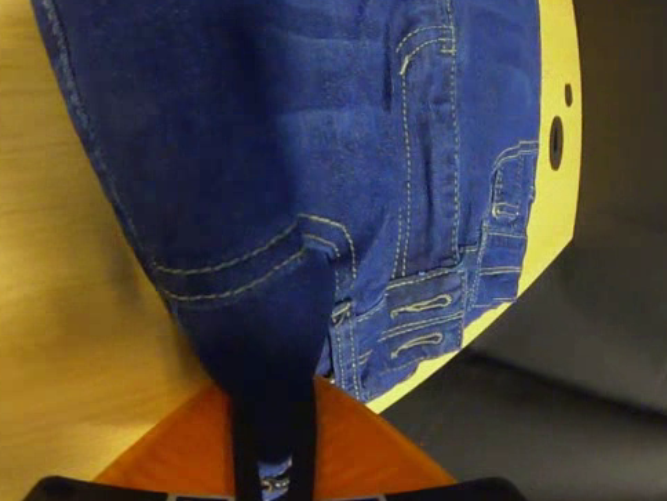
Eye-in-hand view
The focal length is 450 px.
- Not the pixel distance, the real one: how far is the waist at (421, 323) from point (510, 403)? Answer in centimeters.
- Around 46.9 cm.
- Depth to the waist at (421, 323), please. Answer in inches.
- Around 7.6 in.
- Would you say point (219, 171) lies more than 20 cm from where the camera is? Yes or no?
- No.
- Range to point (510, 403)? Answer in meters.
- Around 0.554 m.
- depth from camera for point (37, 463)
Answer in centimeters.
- Around 9.7 cm.
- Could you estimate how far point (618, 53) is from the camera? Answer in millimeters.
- Around 346 mm.
